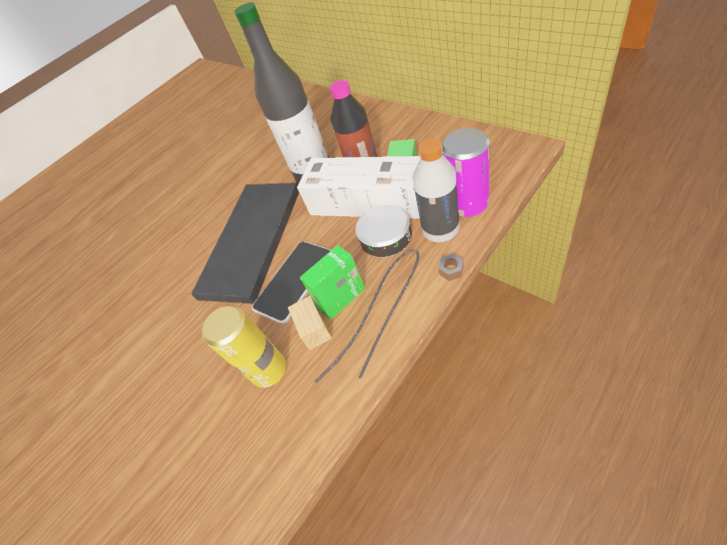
Let me know the depth of point column 283, row 290. Answer in mm. Just the number. -> 645
Camera-to-phone at column 288, row 282 range? Answer in mm. Just the number. -> 651
I'm trying to tell which is farther from the camera, the box at column 333, row 282 or the can at column 243, row 346. -> box
How far away does point column 201, row 170 sit from the point where this was shot? Answer in mm. Just the number. -> 906
Depth difference? point column 244, row 39 vs. the bottle at column 436, row 193. Answer in mm. Just the number. -> 738
